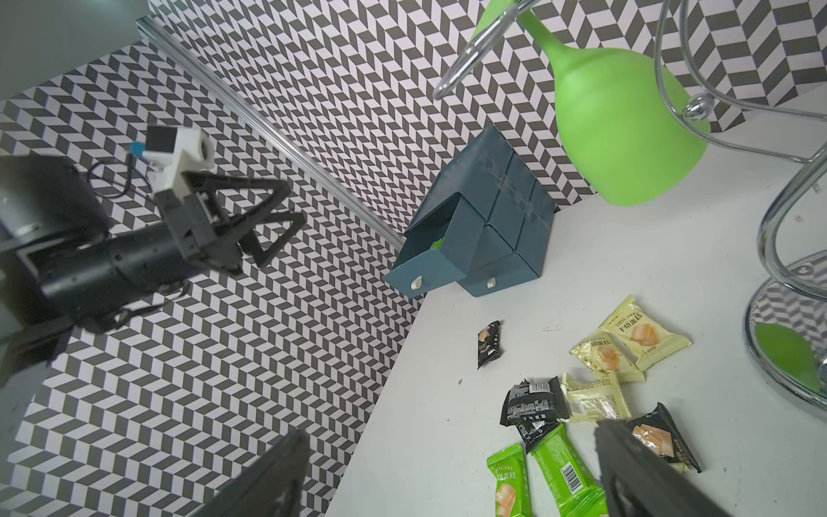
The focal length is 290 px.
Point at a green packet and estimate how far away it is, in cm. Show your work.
Position in the image: (506, 464)
Edge pixels: (497, 484), (527, 479)
Size in the image = √((527 − 497)² + (484 − 479)²) = 30 px
Real size ≈ 3.7 cm
Depth = focal length × real size / size in the image = 290 × 3.7 / 30 = 35.8 cm
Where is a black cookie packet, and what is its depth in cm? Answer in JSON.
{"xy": [535, 401], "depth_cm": 36.6}
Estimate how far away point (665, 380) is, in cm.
29.7
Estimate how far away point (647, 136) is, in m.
0.206
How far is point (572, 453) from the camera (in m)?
0.311
